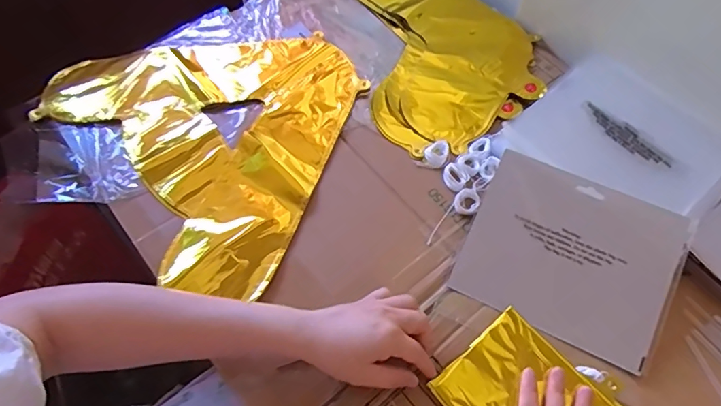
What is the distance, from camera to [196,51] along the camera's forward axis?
2.072ft

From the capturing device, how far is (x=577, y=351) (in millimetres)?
466

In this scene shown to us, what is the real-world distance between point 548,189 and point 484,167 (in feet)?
0.259

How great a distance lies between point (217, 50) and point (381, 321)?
0.441 m

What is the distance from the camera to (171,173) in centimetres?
53.6

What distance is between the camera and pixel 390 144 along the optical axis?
0.574m

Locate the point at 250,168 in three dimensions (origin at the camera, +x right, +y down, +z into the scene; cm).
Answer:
(-12.3, -3.9, 54.2)

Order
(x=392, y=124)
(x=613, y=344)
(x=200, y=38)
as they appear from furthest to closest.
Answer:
(x=200, y=38)
(x=392, y=124)
(x=613, y=344)

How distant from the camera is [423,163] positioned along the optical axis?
56.1 cm

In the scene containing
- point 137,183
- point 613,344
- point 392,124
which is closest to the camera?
point 613,344

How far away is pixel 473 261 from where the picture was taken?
1.626 feet

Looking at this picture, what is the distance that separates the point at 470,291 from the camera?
0.485 m

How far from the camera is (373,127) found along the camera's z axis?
22.93 inches

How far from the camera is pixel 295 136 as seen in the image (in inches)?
22.09

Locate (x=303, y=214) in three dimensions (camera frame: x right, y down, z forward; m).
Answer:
(-0.061, 0.013, 0.514)

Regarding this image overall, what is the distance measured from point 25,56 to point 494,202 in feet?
2.903

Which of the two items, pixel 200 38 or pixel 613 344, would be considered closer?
pixel 613 344

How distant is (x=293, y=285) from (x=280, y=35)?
35.5 centimetres

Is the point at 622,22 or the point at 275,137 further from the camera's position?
the point at 622,22

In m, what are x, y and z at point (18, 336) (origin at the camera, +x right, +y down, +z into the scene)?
(-0.224, 0.087, 0.316)

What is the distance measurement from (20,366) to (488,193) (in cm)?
42.8

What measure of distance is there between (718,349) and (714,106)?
31.0 centimetres
